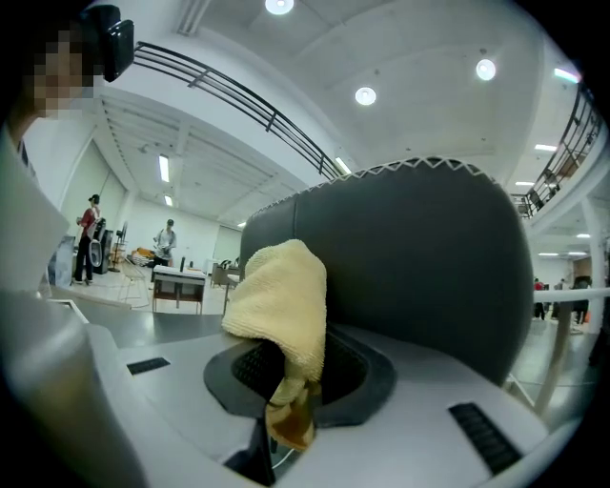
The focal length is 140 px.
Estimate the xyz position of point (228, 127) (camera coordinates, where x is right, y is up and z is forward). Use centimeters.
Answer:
(-108.4, 168.8, 155.1)

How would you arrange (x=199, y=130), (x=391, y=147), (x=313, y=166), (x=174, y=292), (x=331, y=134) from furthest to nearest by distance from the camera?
(x=391, y=147) > (x=331, y=134) > (x=313, y=166) > (x=199, y=130) > (x=174, y=292)

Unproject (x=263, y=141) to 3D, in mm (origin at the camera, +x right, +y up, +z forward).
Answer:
(-664, 1684, 1967)

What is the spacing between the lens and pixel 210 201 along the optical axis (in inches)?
169.42

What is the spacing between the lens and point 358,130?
171.49 inches

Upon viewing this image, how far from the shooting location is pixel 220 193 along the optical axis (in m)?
3.748

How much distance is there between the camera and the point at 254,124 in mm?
1836

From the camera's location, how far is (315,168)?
3.163 metres

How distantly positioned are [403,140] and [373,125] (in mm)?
1459

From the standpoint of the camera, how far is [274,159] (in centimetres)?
213.7

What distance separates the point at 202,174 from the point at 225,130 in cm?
192.6

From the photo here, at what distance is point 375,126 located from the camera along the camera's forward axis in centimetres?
402.6

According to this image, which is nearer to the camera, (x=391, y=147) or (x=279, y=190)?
(x=279, y=190)

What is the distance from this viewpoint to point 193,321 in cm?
115.6

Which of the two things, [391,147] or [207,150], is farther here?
[391,147]

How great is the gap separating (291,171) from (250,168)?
98.0 centimetres

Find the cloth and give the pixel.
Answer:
(282, 319)

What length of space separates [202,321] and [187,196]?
465.0cm
